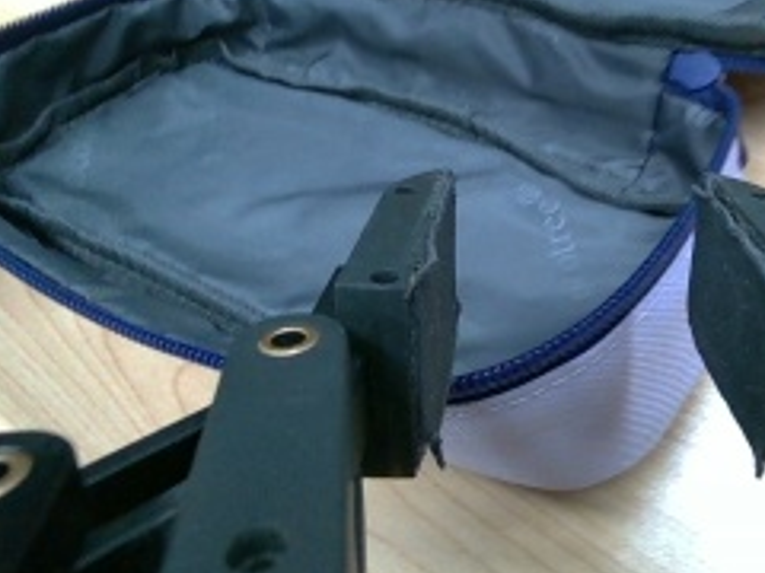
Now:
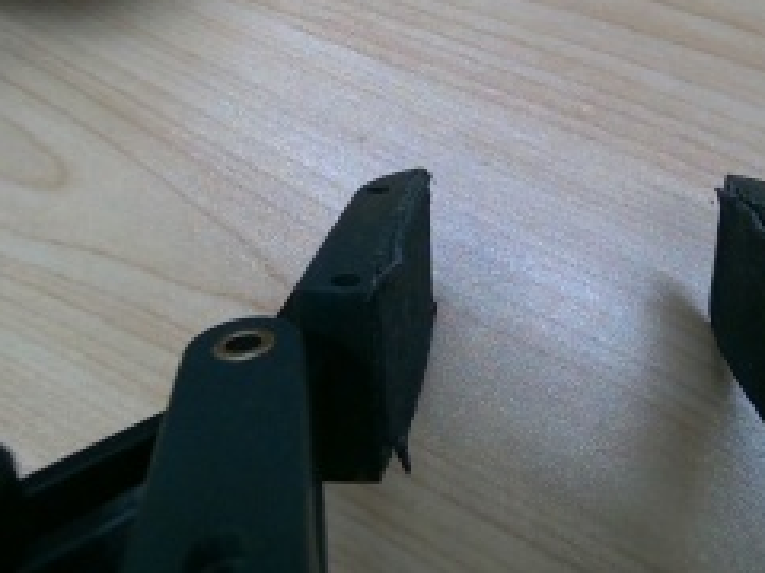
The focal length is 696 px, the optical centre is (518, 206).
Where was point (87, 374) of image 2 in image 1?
out of view
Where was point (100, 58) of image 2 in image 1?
[615, 537]
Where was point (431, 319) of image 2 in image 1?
on the gripper
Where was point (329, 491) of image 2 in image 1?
on the gripper
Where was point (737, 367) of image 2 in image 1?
on the gripper
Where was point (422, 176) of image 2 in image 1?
on the gripper
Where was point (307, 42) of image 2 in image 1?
out of view
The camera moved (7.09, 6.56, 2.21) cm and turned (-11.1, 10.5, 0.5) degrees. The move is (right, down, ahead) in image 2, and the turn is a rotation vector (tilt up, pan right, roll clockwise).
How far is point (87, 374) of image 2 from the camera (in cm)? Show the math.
Same point in image 1: out of view, so can't triangulate
Estimated depth ≈ 9.9 cm
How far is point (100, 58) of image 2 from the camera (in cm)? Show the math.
Same point in image 1: (615, 537)
Lens distortion: small
Corrected for the turn = (615, 537) rotated by (11.1, -10.5, -0.5) degrees = (486, 381)
Shift in x = 486 - 100 = 386 px
Pixels from centre = 486 - 518 = -32 px
Depth = (focal length * move right - pixels from centre * move ahead) / shift = (696 * 7.09 - (-32) * 2.21) / 386 = (4934.64 - (-70.72)) / 386 = 5005.36 / 386 = 13.0 cm
